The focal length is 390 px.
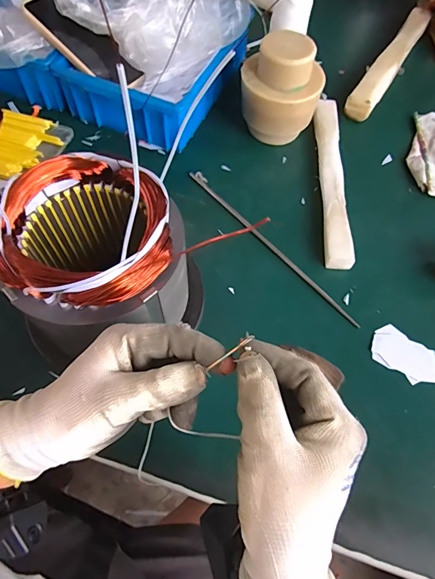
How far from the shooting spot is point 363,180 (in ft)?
1.866

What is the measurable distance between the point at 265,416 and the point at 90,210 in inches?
10.11

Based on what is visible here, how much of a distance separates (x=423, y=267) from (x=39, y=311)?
450mm

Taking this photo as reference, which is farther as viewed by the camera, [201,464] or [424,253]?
[424,253]

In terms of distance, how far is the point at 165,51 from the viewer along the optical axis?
1.775 feet

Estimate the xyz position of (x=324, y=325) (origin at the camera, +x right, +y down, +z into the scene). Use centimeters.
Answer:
(12.5, 4.3, 45.9)

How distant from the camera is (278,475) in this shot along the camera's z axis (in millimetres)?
201

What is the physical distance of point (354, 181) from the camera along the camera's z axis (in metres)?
0.566

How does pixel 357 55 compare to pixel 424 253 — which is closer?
pixel 424 253

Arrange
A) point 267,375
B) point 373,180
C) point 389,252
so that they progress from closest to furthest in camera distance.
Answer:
point 267,375, point 389,252, point 373,180

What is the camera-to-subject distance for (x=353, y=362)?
0.441 metres

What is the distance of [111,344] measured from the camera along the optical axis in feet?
0.841

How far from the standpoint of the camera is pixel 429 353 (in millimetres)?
443

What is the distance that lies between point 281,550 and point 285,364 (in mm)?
94

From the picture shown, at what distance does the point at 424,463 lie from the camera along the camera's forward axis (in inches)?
15.45

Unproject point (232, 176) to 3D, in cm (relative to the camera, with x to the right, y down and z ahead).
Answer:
(2.1, -16.2, 56.8)

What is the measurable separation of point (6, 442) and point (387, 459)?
345 mm

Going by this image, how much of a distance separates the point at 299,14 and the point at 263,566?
0.658 metres

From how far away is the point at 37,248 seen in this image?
0.344 m

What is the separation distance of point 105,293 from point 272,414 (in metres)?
0.148

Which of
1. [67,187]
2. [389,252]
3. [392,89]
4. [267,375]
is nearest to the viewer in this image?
[267,375]

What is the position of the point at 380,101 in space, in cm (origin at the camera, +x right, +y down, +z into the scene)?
(27.1, -31.2, 65.2)
